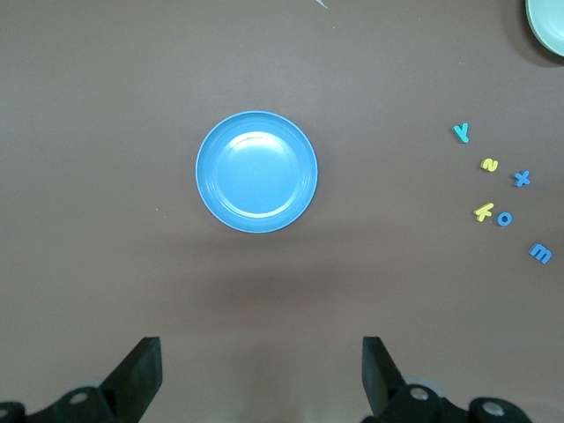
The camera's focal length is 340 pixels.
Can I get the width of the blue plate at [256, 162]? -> about 0.198 m
